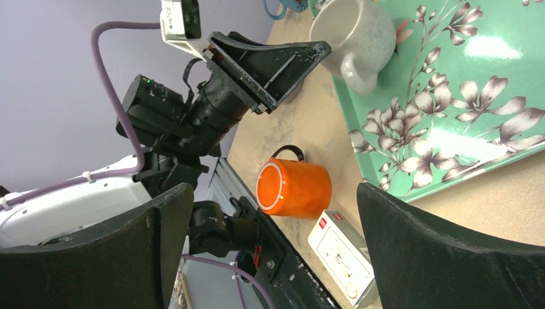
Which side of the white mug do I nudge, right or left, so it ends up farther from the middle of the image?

left

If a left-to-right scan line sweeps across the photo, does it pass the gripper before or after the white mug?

before

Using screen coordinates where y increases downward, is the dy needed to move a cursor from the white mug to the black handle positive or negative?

positive

